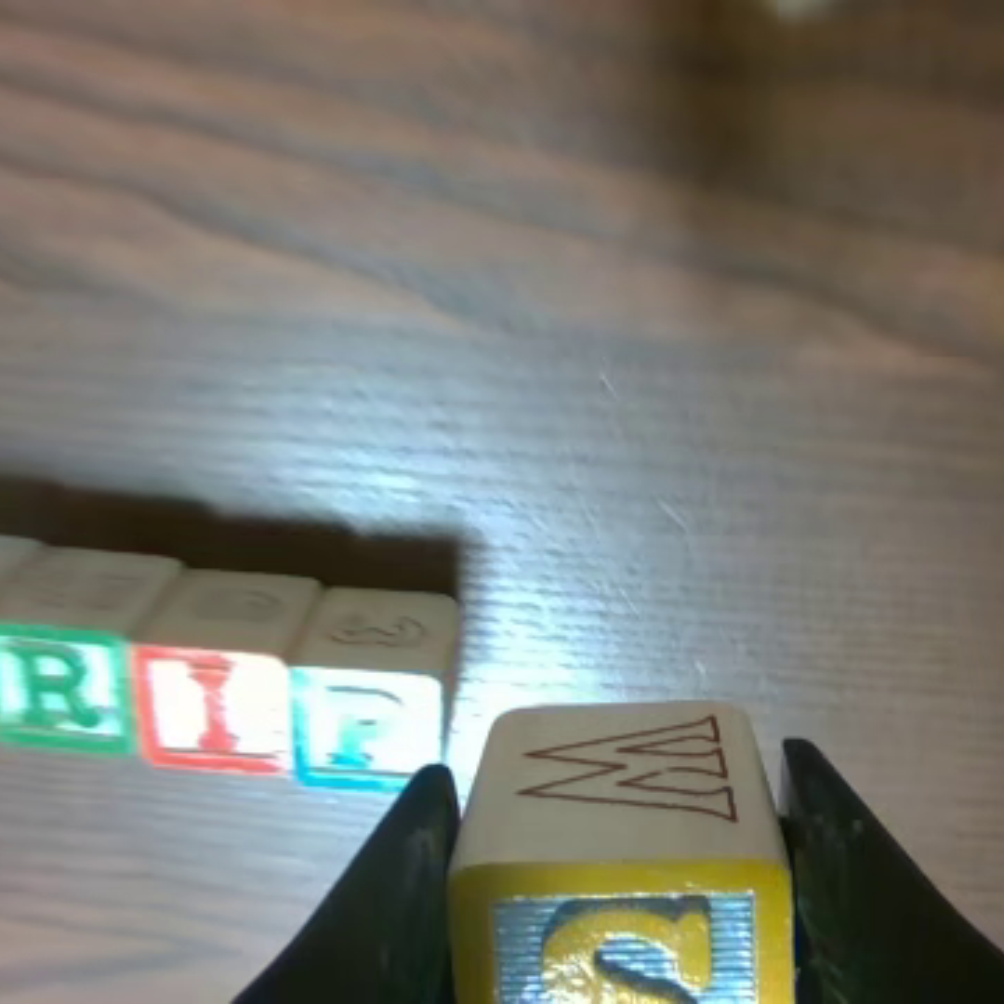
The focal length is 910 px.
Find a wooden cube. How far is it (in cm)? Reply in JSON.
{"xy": [218, 637], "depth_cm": 17.6}
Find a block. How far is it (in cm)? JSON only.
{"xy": [620, 879], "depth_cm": 7.8}
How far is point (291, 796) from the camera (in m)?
0.226
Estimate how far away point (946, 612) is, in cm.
20.5
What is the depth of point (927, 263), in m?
0.173
